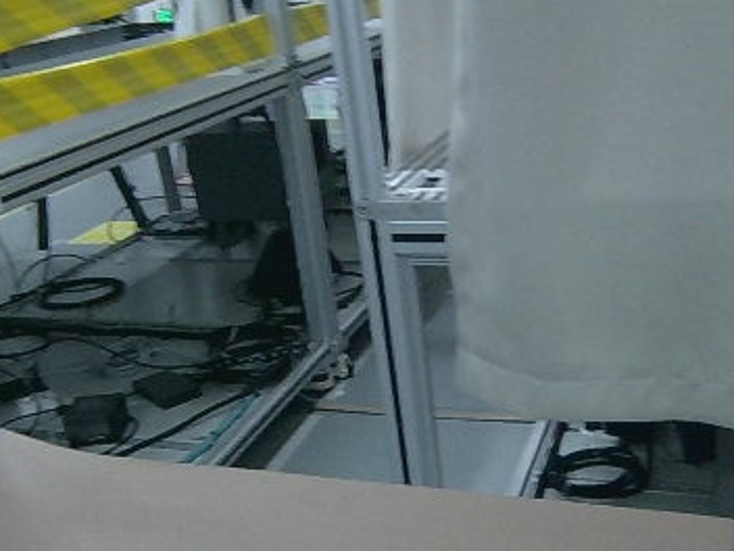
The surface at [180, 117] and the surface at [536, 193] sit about 1028 mm from each other.
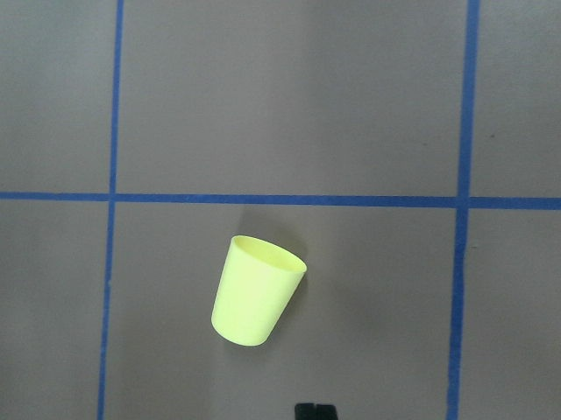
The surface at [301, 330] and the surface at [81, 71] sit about 427 mm from each other.
